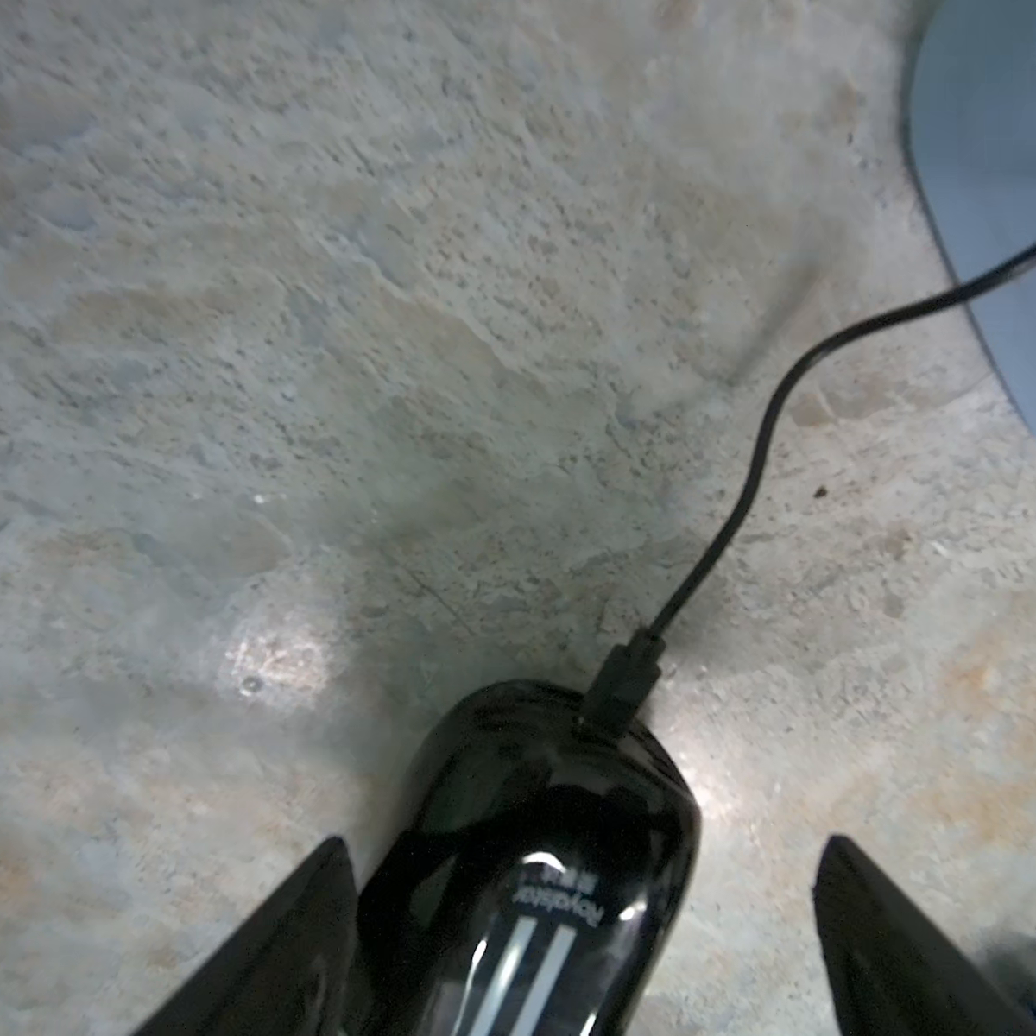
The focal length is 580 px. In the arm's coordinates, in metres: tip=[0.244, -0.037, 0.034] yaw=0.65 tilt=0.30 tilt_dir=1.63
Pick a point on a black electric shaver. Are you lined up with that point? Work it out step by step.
Black electric shaver: pixel (549, 862)
Going straight down, the gripper lands at: (587, 858)
Error right in the image ≈ -0.007 m
Error up in the image ≈ 0.006 m
Image right, in the arm's axes = (cos(yaw), sin(yaw)) = (cos(0.65), sin(0.65)) = (0.796, 0.605)
Image up, in the arm's axes = (-sin(yaw), cos(yaw)) = (-0.605, 0.796)
Move = error right × image right + error up × image up = -0.007 × (0.796, 0.605) + 0.006 × (-0.605, 0.796) = (-0.009, 0.001) m
Goal = tip + move = (0.244, -0.037) + (-0.009, 0.001) = (0.235, -0.036) m
Length of the move = √((-0.009)² + 0.001²) = 0.009 m
Lined up (within 0.02 m)? 0.009 < 0.02, so yes
